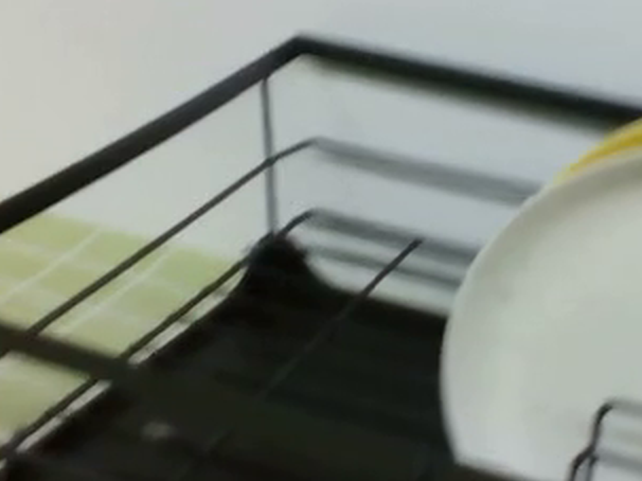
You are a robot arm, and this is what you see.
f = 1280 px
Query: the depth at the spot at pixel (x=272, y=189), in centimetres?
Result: approx. 64.4 cm
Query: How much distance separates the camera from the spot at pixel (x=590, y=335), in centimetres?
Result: approx. 40.5 cm
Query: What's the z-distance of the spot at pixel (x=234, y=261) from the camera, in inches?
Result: approx. 26.4 in
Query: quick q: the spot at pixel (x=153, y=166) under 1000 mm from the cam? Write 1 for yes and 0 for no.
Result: 1
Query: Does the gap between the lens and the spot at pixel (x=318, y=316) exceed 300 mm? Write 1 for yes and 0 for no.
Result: 1
